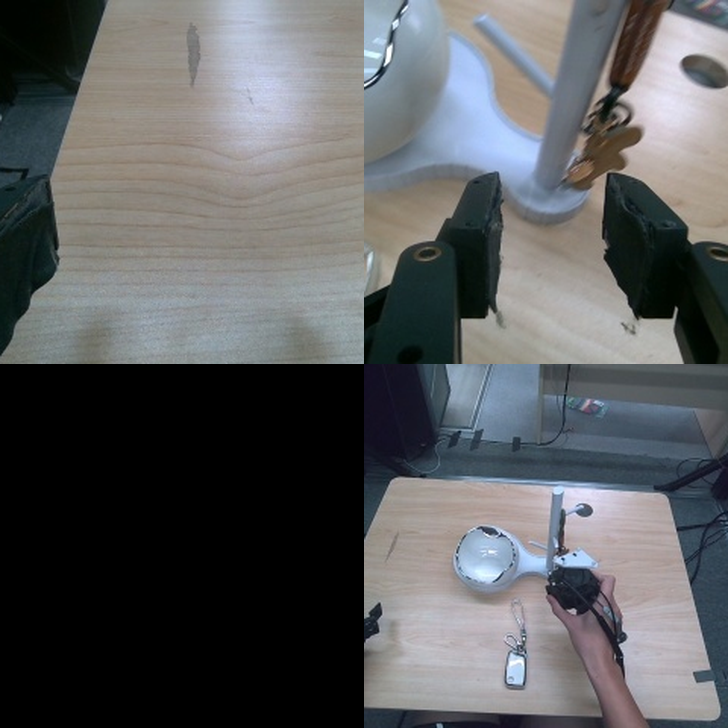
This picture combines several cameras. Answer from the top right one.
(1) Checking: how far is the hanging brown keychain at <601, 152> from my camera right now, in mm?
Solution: 186 mm
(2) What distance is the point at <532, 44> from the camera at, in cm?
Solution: 31.2 cm
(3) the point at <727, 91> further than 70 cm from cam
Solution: no
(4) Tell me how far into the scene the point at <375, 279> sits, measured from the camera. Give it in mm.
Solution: 180 mm
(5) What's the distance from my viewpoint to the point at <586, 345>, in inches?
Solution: 7.1 in
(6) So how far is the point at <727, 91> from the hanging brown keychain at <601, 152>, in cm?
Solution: 20.2 cm
